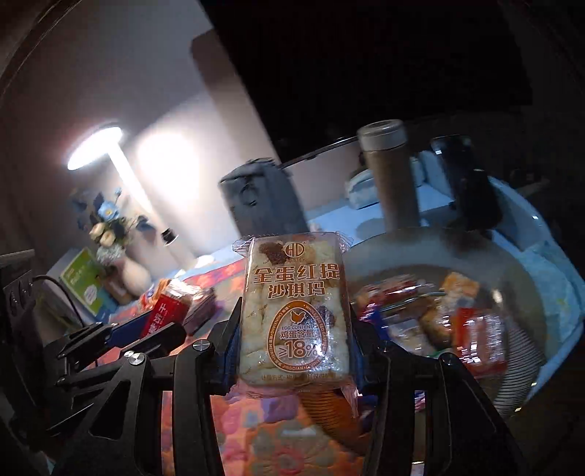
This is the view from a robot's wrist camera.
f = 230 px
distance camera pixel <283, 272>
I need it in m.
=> 0.108 m.
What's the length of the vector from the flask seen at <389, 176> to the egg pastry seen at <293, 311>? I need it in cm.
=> 27.1 cm.
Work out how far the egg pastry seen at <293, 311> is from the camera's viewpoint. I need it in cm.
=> 9.5 cm.
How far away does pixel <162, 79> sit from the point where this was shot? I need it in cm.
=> 37.5 cm.
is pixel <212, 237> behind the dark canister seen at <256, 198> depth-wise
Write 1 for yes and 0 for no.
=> 1
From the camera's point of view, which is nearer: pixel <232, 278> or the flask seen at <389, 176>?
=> The flask seen at <389, 176>.
